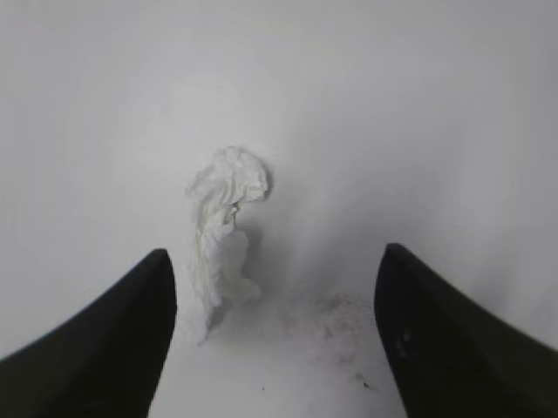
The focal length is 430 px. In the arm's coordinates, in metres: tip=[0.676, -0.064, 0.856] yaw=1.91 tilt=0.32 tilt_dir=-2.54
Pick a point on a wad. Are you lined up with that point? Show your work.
Wad: at (222, 225)
Going straight down, the gripper lands at: (287, 228)
Offset right in the image ≈ -0.029 m
Offset up in the image ≈ 0.001 m
Image right, in the arm's axes = (cos(yaw), sin(yaw)) = (cos(1.91), sin(1.91)) = (-0.333, 0.943)
Image up, in the arm's axes = (-sin(yaw), cos(yaw)) = (-0.943, -0.333)
Move = offset right × image right + offset up × image up = -0.029 × (-0.333, 0.943) + 0.001 × (-0.943, -0.333) = (0.009, -0.028) m
Goal = tip + move = (0.676, -0.064) + (0.009, -0.028) = (0.685, -0.092) m
Distance to move = √(0.009² + (-0.028)²) = 0.029 m
Lined up (within 0.02 m)? 0.029 ≥ 0.02, so no
